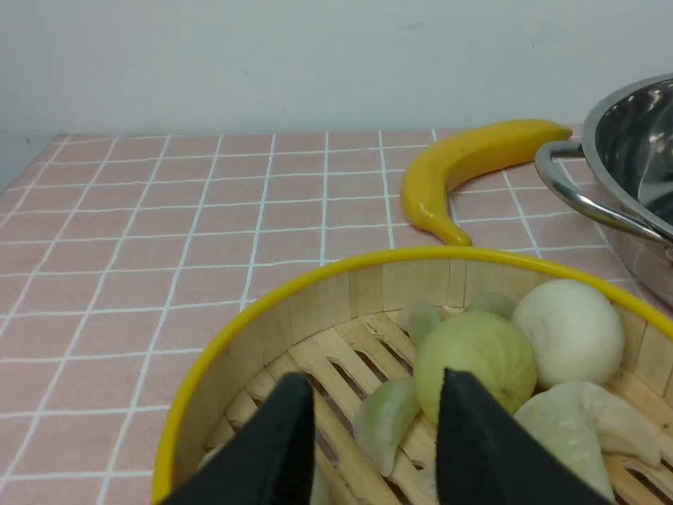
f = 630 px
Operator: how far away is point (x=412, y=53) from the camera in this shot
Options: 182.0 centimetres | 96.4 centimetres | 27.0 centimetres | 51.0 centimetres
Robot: 51.0 centimetres
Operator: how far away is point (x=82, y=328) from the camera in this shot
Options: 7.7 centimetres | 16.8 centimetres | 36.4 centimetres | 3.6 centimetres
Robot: 36.4 centimetres
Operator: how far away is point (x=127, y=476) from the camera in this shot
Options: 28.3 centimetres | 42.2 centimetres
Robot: 28.3 centimetres
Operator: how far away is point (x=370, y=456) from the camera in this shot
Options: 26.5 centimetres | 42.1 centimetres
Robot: 26.5 centimetres
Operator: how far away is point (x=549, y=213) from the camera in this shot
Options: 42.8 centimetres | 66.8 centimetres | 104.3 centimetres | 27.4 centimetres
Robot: 42.8 centimetres
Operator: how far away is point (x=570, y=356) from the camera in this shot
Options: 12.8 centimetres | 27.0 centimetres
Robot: 27.0 centimetres
